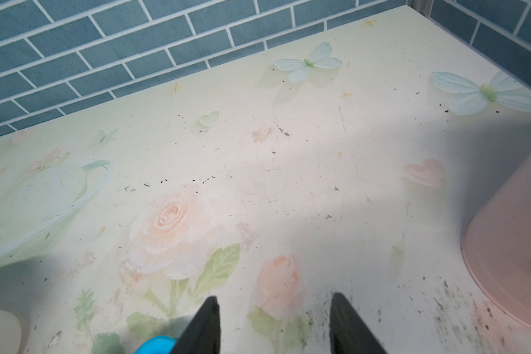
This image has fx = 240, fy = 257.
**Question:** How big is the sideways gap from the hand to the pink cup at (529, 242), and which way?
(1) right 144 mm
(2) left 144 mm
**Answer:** 1

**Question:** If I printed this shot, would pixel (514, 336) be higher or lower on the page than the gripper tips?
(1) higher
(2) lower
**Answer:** 2

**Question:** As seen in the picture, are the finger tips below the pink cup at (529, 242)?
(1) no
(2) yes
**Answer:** 2

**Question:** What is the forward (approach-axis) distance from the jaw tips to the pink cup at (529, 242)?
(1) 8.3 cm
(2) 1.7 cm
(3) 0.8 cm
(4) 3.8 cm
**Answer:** 4

